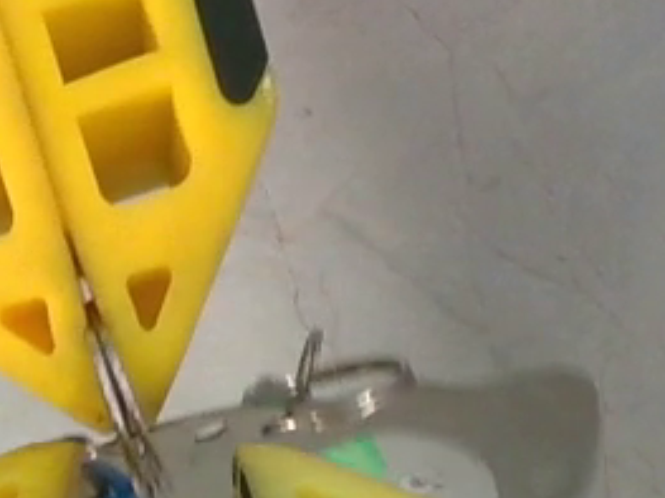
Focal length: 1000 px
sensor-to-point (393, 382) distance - 12.4 in
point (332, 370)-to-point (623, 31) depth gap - 2.8 in
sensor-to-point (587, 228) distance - 13.5 in
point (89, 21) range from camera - 3.8 in
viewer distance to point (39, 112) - 3.7 in
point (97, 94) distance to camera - 3.8 in
